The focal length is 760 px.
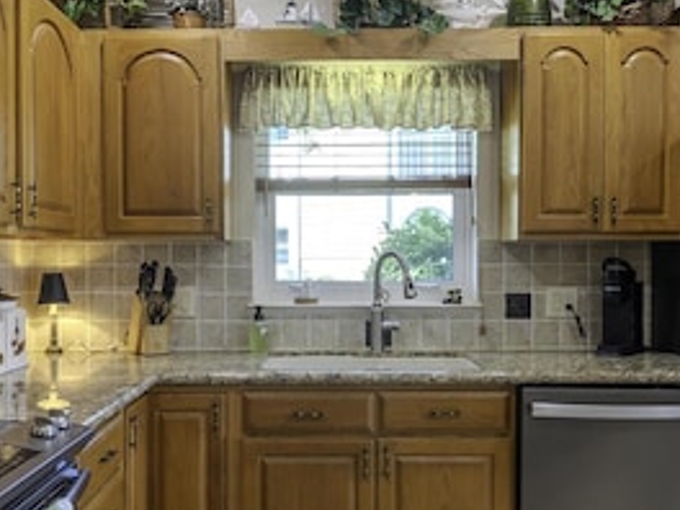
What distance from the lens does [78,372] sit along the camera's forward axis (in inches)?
102

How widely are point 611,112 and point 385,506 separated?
1.64m

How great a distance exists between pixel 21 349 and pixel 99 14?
127 cm

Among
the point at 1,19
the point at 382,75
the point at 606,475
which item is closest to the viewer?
the point at 1,19

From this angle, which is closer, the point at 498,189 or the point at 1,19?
the point at 1,19

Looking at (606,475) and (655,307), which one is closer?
(606,475)

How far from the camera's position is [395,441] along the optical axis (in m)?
2.59

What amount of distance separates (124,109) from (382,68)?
102 centimetres

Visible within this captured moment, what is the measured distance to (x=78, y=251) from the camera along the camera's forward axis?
315cm

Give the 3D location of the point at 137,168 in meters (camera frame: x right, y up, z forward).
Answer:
(-0.77, 0.33, 2.86)

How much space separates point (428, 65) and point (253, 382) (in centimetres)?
143

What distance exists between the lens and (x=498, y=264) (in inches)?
126

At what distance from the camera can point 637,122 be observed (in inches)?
112

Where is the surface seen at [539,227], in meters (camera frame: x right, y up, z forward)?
(0.75, 0.10, 2.88)

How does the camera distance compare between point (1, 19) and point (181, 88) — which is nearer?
point (1, 19)

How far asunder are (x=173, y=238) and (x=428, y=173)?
1.10 m

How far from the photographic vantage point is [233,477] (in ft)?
8.50

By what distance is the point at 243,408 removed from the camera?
8.49ft

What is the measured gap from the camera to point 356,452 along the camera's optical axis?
2.59m

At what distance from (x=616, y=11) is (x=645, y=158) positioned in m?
0.56

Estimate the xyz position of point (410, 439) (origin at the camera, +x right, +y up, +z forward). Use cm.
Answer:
(24, -62, 259)

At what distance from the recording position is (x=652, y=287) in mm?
3150

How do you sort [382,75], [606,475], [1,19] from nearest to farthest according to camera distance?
1. [1,19]
2. [606,475]
3. [382,75]
